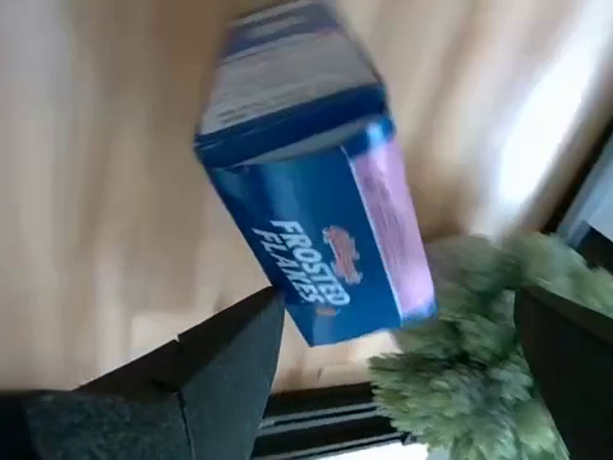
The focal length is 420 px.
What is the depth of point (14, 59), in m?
0.157
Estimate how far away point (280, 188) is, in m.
0.084
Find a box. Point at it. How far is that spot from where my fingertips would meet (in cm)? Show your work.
Where the fingertips would meet: at (404, 301), depth: about 10.9 cm
Box: at (300, 157), depth: about 8.1 cm
Ahead = object depth - fingertip depth = 8.1 - 10.9 = -2.8 cm
Right of the fingertips: about -2.3 cm
Down from the fingertips: about -3.3 cm
Straight-line distance = sqrt(ahead^2 + right^2 + down^2) = sqrt((-2.8)^2 + (-2.3)^2 + (-3.3)^2) = 4.9 cm
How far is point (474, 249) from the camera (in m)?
0.230
